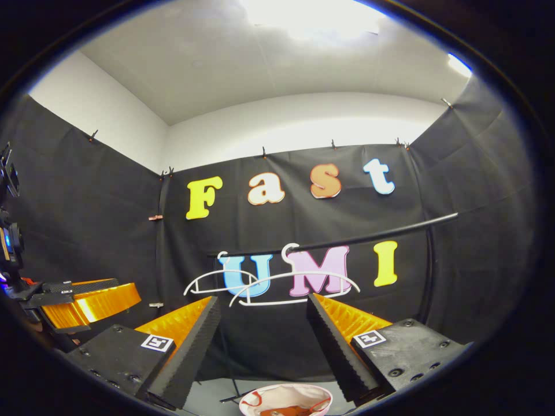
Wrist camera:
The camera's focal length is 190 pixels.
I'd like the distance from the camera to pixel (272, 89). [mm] 1890 mm
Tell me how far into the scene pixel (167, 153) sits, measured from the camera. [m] 1.87 m
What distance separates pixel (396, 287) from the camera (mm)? 832 mm
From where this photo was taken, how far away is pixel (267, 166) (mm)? 1232 mm
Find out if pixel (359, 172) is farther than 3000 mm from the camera no
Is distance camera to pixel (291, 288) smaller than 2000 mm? yes
